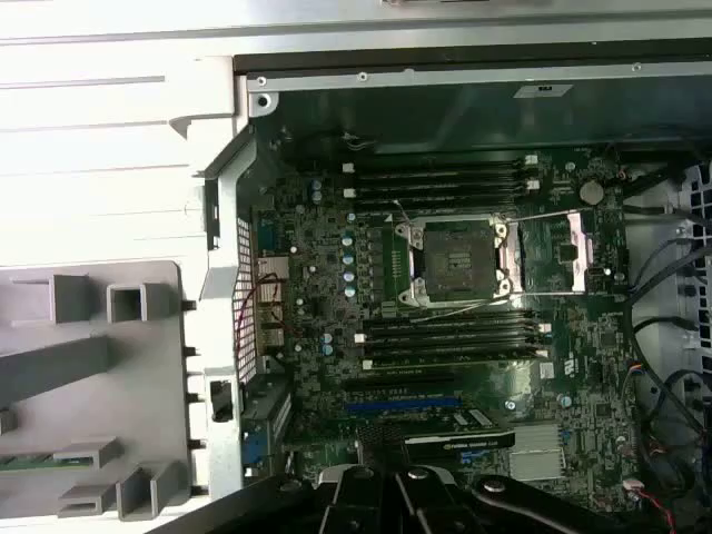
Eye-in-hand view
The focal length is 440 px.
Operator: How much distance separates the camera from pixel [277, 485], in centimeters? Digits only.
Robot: 11
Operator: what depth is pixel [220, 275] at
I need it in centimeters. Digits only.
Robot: 22
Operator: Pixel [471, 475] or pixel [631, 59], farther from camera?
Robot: pixel [471, 475]
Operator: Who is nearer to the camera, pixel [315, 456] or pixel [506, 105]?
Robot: pixel [506, 105]
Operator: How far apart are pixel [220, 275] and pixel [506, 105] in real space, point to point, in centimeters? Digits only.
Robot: 20
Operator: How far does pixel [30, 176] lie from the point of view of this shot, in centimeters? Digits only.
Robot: 38
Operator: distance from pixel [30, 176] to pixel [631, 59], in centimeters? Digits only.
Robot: 45
